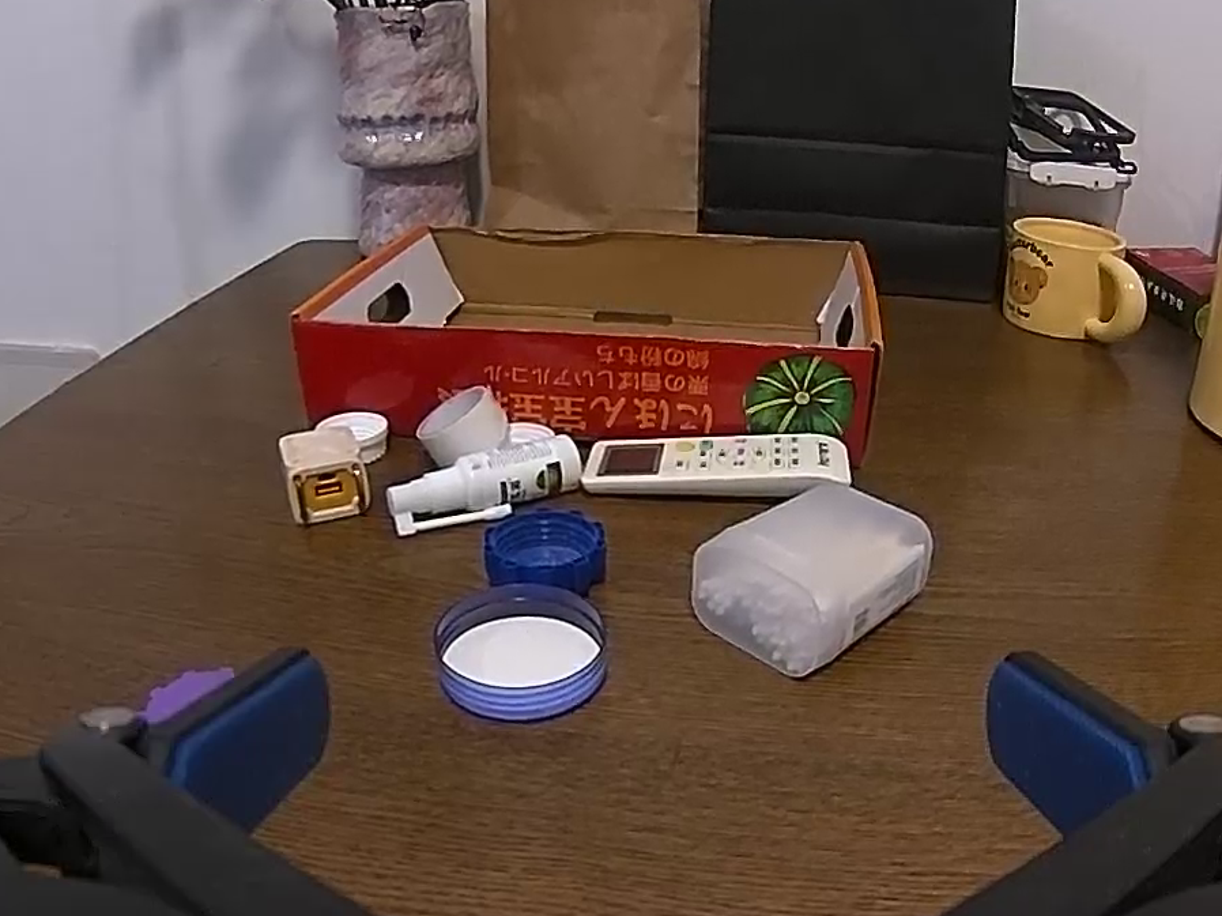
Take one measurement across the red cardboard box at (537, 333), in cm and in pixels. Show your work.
Actual span ≈ 32.3 cm
Endpoints: (291, 320), (881, 352)
Span in pixels = √((881 - 291)² + (352 - 320)²) = 591 px
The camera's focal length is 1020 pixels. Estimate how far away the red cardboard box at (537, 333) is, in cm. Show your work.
Depth = focal length · actual span / span in pixels = 1020 · 32.3 / 591 = 55.7 cm
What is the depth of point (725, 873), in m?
0.291
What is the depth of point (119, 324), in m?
1.115
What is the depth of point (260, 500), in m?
0.500
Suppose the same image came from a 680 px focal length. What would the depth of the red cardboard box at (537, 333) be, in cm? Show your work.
Depth = focal length · actual span / span in pixels = 680 · 32.3 / 591 = 37.2 cm
